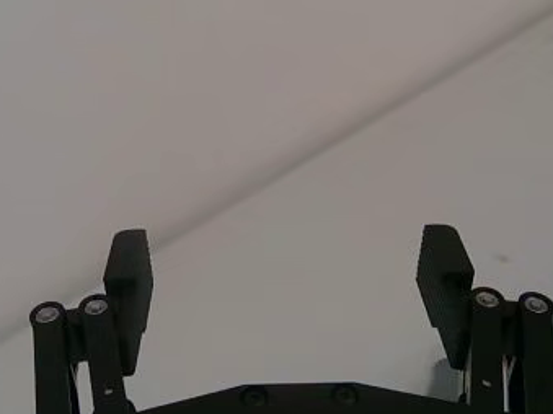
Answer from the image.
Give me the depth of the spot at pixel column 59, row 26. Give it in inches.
I'd estimate 11.3 in.

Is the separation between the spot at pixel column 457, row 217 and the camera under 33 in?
yes

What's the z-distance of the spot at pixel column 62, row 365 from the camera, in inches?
I'd say 5.0 in.

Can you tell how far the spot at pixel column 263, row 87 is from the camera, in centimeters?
Its depth is about 37.8 cm.

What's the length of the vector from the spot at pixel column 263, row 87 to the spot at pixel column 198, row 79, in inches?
About 1.9 in, straight-line.

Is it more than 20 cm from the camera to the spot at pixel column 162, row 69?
yes

